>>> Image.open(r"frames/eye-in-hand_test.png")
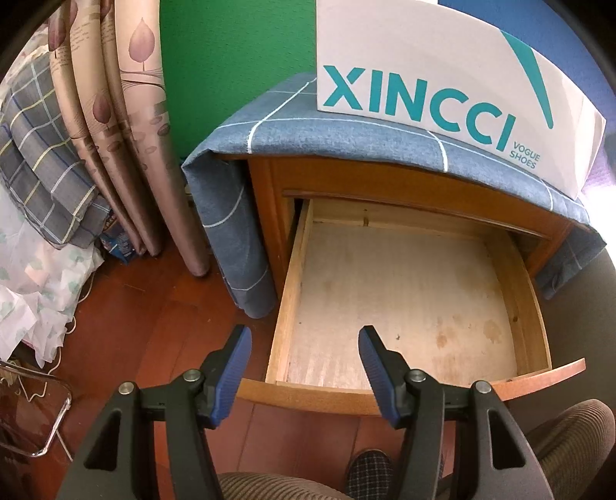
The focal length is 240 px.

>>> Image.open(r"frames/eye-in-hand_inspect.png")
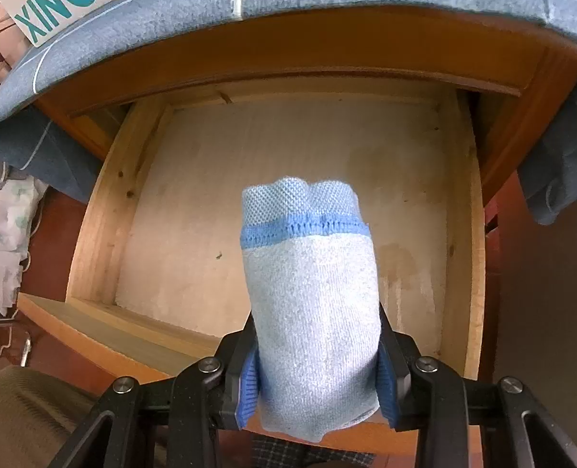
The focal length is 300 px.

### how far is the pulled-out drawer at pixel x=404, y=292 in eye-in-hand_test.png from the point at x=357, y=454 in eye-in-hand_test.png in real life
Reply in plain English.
The pulled-out drawer at pixel x=404, y=292 in eye-in-hand_test.png lies at a distance from the point at x=357, y=454 in eye-in-hand_test.png of about 0.381 metres.

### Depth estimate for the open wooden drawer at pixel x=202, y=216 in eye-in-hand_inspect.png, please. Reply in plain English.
Relative to the camera, the open wooden drawer at pixel x=202, y=216 in eye-in-hand_inspect.png sits at a depth of 0.316 metres.

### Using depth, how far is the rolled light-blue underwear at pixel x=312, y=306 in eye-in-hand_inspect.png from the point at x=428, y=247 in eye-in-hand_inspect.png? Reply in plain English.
Taking depth into account, the rolled light-blue underwear at pixel x=312, y=306 in eye-in-hand_inspect.png and the point at x=428, y=247 in eye-in-hand_inspect.png are 0.210 metres apart.

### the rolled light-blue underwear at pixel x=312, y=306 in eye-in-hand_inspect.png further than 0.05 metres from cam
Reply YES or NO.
YES

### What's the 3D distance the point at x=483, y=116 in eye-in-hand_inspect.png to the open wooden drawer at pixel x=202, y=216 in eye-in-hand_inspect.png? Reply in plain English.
The vector from the point at x=483, y=116 in eye-in-hand_inspect.png to the open wooden drawer at pixel x=202, y=216 in eye-in-hand_inspect.png has a length of 0.295 metres.

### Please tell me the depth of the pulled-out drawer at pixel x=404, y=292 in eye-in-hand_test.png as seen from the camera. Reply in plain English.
The estimated depth of the pulled-out drawer at pixel x=404, y=292 in eye-in-hand_test.png from the camera is 0.334 metres.

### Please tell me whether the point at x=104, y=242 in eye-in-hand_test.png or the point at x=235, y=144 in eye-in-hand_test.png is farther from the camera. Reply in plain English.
As for the point at x=104, y=242 in eye-in-hand_test.png and the point at x=235, y=144 in eye-in-hand_test.png, the farther away is the point at x=104, y=242 in eye-in-hand_test.png.

